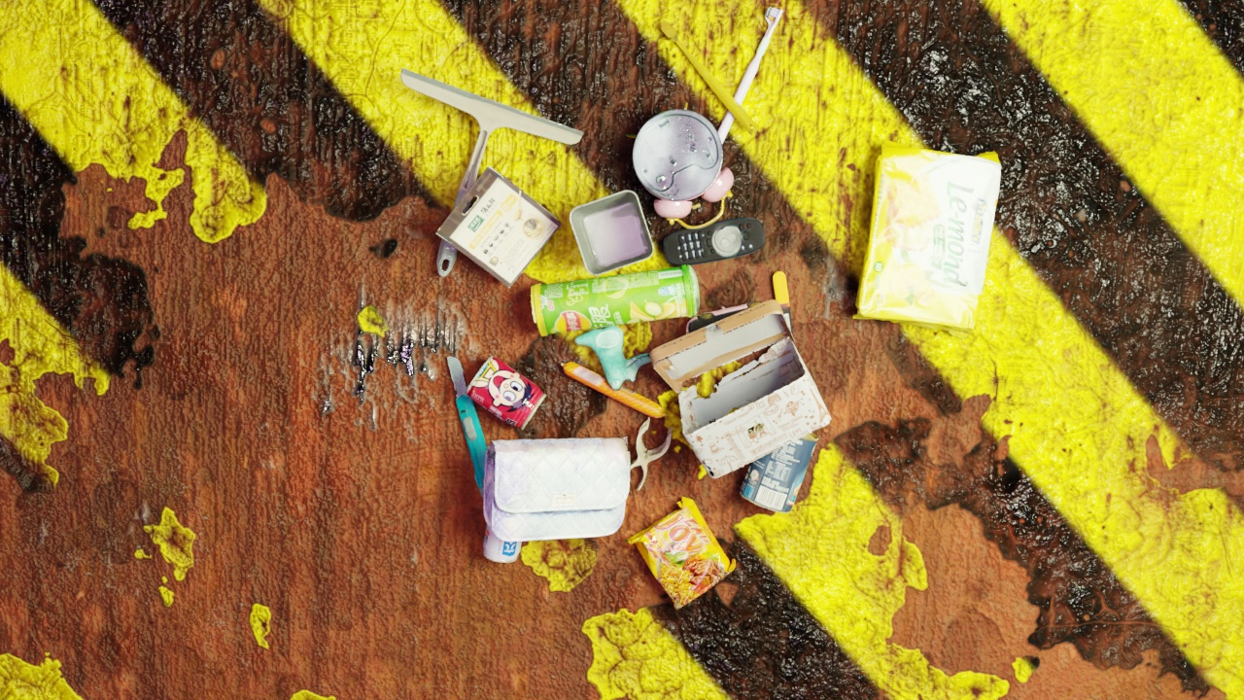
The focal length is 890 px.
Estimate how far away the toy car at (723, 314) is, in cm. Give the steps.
Edges: (686, 330), (753, 303)
Actual span ≈ 9.9 cm
Span in the image = √((753 - 686)² + (330 - 303)²) = 72 px
Distance from the camera = focal length × actual span / span in the image = 890 × 9.9 / 72 = 122.4 cm
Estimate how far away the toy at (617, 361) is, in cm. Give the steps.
Edges: (592, 329), (634, 381)
Actual span ≈ 9.1 cm
Span in the image = √((634 - 592)² + (381 - 329)²) = 67 px
Distance from the camera = focal length × actual span / span in the image = 890 × 9.1 / 67 = 120.9 cm
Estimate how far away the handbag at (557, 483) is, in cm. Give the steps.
Edges: (482, 489), (629, 489)
Actual span ≈ 19.7 cm
Span in the image = 629 - 482 = 147 px
Distance from the camera = focal length × actual span / span in the image = 890 × 19.7 / 147 = 119.3 cm
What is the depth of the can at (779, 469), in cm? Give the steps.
Edges: (809, 434), (780, 512)
Actual span ≈ 11.3 cm
Span in the image = √((809 - 780)² + (512 - 434)²) = 83 px
Distance from the camera = focal length × actual span / span in the image = 890 × 11.3 / 83 = 121.2 cm
